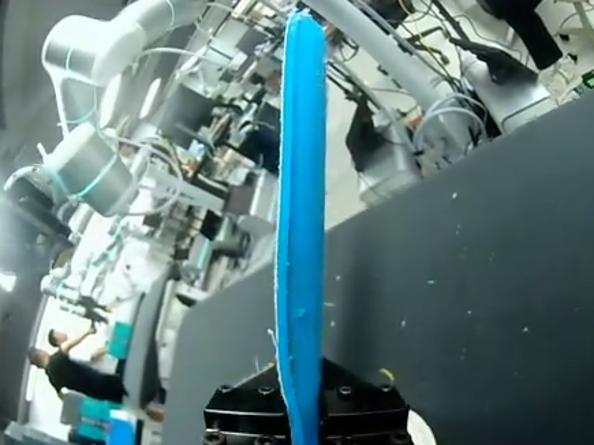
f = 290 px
does the insole at x=299, y=197 sit further than 20 centimetres away from the lens
Answer:
No
If you measured straight from the insole at x=299, y=197 to the spot at x=455, y=415 with a ruler, what would you get in centimeters? Digits only.
Answer:
15.0
The spot at x=541, y=371 or the spot at x=149, y=389, which one's closer?
Answer:
spot at x=541, y=371
Which lies at the greater depth: the spot at x=241, y=363 or the spot at x=455, y=415?
Answer:
spot at x=241, y=363
how far away is the spot at x=486, y=348 from the camera in this shot
[centimeters] Digits only.
Answer:
12.4
Which is further off, the spot at x=419, y=164 or the spot at x=109, y=163?
Answer:
spot at x=419, y=164
